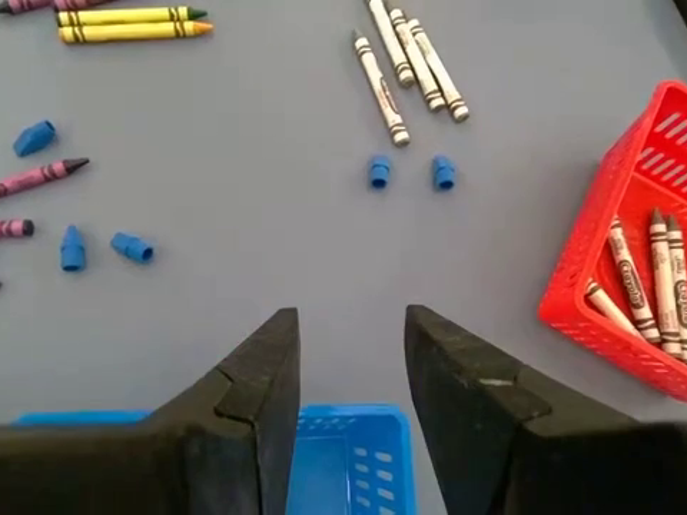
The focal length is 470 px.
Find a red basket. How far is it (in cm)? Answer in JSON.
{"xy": [681, 166], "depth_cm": 27.7}
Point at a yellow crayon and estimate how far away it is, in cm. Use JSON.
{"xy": [182, 29], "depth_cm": 28.9}
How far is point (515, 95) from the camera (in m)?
0.308
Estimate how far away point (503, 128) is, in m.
0.298
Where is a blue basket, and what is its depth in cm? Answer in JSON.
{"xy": [351, 479], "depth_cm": 22.1}
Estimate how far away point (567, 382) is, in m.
0.250
